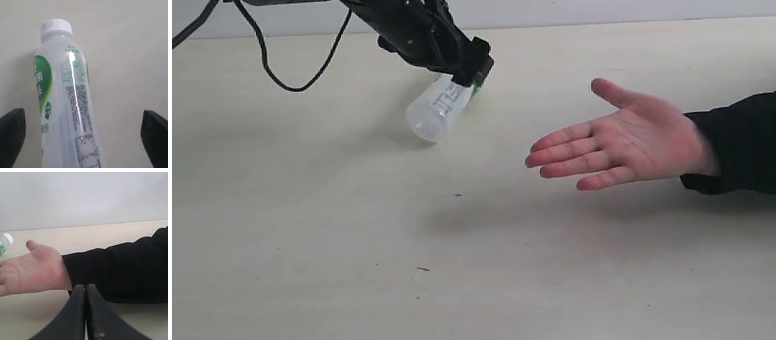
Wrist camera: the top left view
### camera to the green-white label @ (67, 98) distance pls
About 16.9 centimeters.

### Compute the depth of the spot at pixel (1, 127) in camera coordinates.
About 8.9 centimeters.

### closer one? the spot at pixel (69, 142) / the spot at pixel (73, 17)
The spot at pixel (69, 142).

